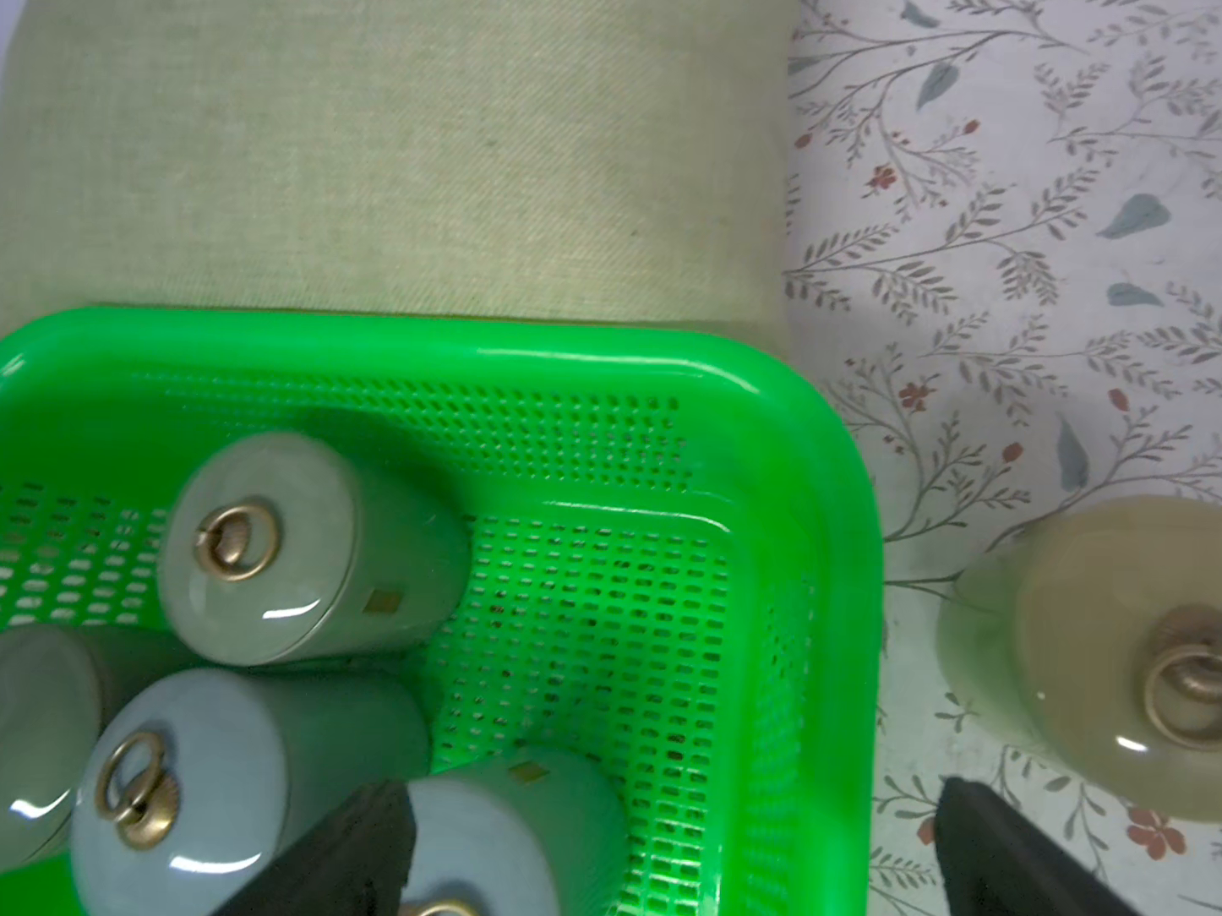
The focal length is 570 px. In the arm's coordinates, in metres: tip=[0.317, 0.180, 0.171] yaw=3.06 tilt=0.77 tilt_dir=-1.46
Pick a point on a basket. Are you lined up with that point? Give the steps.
Basket: at (665, 626)
Going straight down, the gripper lands at: (740, 734)
Gap right in the picture: about -0.034 m
Gap up in the picture: about 0.042 m
Picture right, in the arm's axes = (cos(yaw), sin(yaw)) = (cos(3.06), sin(3.06)) = (-0.997, 0.082)
Picture up, in the arm's axes = (-sin(yaw), cos(yaw)) = (-0.082, -0.997)
Move = gap right * picture right + gap up * picture up = -0.034 * (-0.997, 0.082) + 0.042 * (-0.082, -0.997) = (0.030, -0.045) m
New position = tip + move = (0.317, 0.180) + (0.030, -0.045) = (0.347, 0.135) m
Length of the move = sqrt(0.030^2 + (-0.045)^2) = 0.054 m
Lined up (within 0.02 m)? 0.054 >= 0.02, so no
